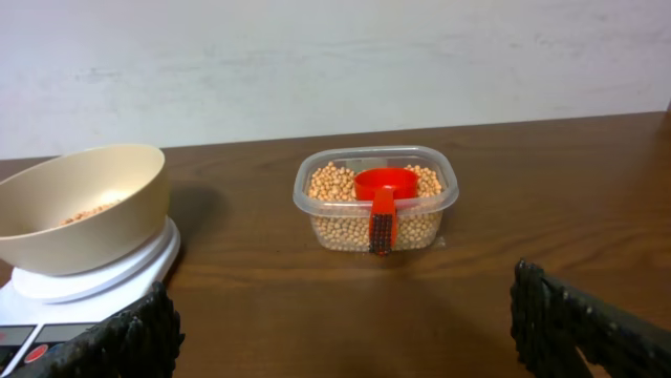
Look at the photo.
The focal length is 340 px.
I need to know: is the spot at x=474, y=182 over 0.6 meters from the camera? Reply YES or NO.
NO

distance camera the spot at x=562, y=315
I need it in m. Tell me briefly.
The spot at x=562, y=315 sits 0.072 meters from the camera.

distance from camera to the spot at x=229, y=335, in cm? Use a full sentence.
Seen from the camera, the spot at x=229, y=335 lies at a depth of 28.3 centimeters.

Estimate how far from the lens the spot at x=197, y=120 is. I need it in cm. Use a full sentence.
In camera coordinates, the spot at x=197, y=120 has a depth of 60.6 centimeters.

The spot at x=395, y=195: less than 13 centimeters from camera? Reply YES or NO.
NO

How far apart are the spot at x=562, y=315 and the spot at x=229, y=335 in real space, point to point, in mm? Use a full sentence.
The direct distance between the spot at x=562, y=315 and the spot at x=229, y=335 works out to 268 millimeters.

